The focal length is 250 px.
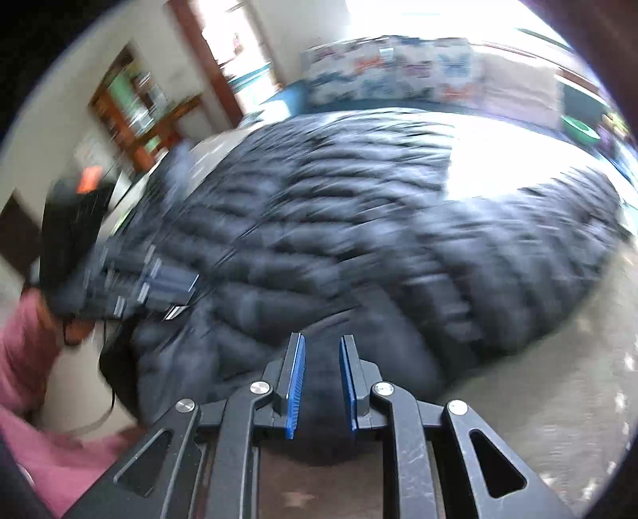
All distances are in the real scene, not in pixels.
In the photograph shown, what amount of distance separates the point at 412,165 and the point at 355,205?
0.091 meters

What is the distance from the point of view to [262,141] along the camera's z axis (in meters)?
0.384

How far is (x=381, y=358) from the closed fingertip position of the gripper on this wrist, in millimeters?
35

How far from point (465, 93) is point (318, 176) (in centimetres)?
144.1

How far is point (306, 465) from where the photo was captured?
5.43 inches

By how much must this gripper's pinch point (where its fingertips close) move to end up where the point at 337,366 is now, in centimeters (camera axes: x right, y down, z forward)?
(1.0, 1.5, 0.6)

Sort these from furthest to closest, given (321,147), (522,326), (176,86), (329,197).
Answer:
(176,86) > (321,147) > (329,197) > (522,326)

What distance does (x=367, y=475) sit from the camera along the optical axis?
123 mm

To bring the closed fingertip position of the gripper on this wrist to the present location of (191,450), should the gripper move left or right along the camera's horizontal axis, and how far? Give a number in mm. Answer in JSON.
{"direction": "left", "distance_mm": 37}

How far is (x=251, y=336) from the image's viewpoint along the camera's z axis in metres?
0.169

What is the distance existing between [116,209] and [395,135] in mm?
4287

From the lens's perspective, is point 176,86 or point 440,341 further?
point 176,86

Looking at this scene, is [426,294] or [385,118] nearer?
[426,294]

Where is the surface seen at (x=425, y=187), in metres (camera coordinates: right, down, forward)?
(0.102, -0.085, 0.210)

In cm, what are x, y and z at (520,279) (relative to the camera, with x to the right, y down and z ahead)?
(13.1, 0.2, 12.1)

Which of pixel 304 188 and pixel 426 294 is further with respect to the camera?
pixel 304 188

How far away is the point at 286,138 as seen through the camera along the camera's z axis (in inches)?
14.22

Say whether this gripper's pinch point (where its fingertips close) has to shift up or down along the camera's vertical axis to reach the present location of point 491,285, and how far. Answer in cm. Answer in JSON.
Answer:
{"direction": "up", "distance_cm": 3.1}

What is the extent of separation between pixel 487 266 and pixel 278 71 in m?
2.244

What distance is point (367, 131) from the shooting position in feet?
0.981

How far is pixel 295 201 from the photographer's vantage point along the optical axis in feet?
0.805

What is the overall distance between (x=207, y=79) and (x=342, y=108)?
5.497 feet

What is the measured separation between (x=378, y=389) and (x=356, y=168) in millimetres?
234

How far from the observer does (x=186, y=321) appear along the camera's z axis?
0.622 feet

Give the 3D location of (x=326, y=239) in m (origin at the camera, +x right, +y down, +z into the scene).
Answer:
(0.006, -0.030, 0.195)

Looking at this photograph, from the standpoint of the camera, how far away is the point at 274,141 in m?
0.366

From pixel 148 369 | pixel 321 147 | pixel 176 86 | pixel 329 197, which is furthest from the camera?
pixel 176 86
